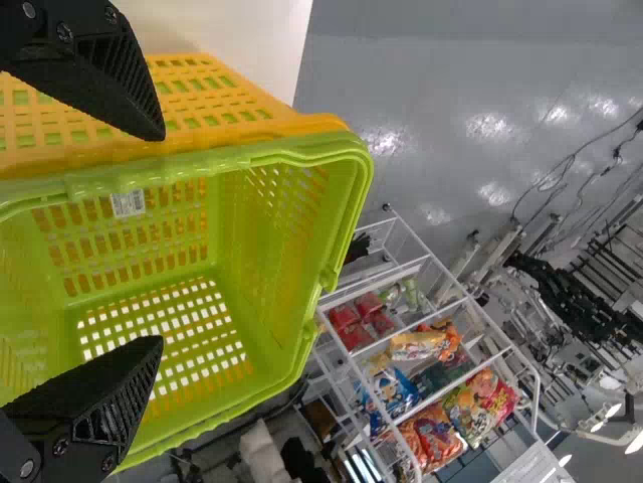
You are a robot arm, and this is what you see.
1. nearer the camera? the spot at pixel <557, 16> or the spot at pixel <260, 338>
spot at pixel <260, 338>
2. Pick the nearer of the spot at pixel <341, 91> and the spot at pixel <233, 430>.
spot at pixel <341, 91>
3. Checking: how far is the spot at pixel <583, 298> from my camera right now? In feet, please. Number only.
12.3
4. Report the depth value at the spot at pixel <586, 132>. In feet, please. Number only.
9.7
